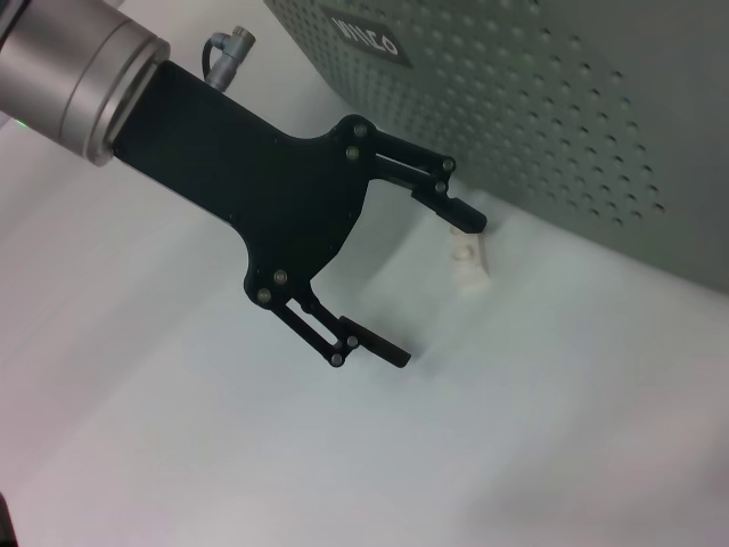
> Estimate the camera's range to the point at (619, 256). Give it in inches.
It's roughly 11.7 in from the lens.
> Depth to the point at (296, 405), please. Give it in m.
Close to 0.344 m.
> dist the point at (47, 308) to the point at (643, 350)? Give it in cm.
Straight line: 41.7 cm.
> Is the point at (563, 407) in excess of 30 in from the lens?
No
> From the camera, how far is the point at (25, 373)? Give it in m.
Depth: 0.481 m.
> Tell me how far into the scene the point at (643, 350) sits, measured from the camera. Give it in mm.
Close to 271 mm.
